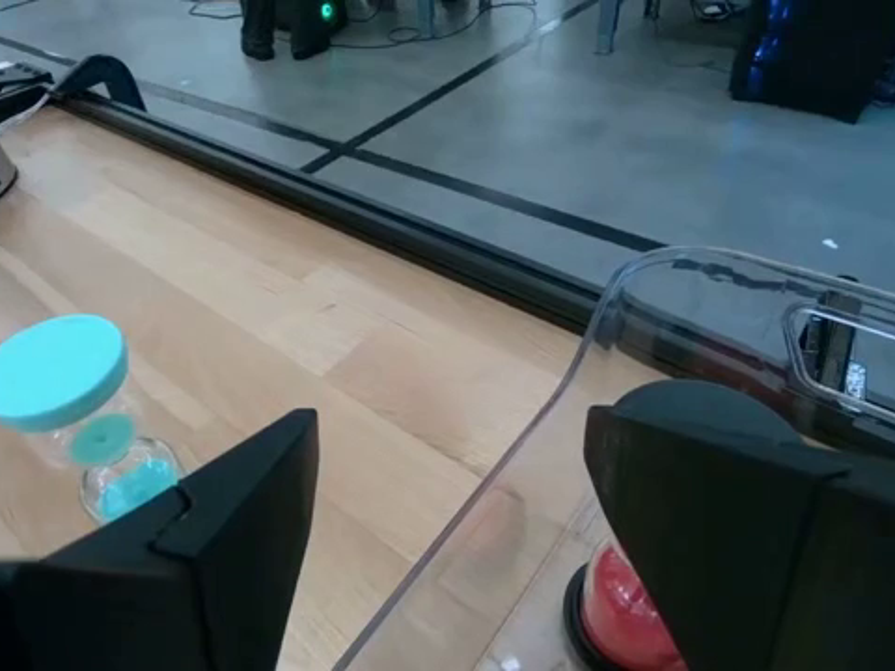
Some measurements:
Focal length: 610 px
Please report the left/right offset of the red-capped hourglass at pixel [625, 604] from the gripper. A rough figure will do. Right 5 cm.
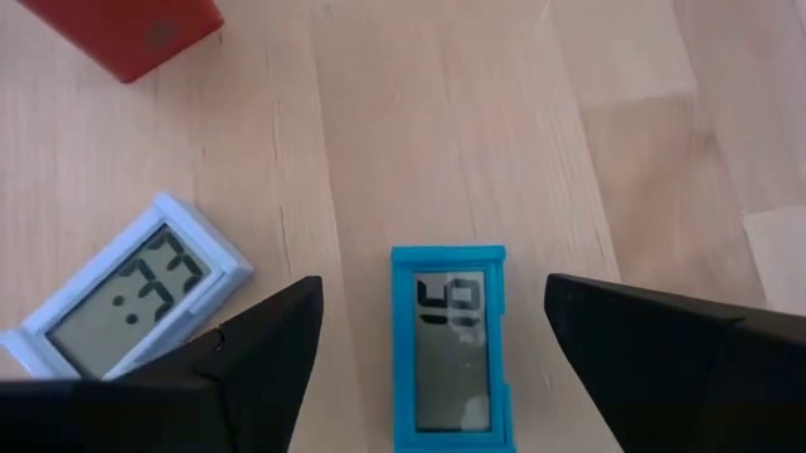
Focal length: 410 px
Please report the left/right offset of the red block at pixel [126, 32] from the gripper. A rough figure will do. Left 10 cm.
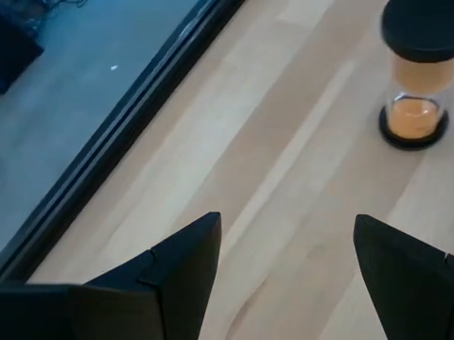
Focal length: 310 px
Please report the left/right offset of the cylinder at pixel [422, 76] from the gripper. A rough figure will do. Right 7 cm.
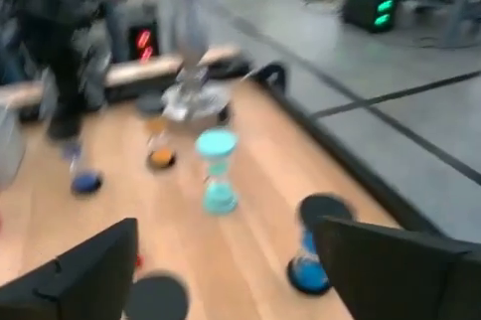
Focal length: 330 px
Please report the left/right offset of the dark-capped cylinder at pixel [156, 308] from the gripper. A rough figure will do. Left 4 cm.
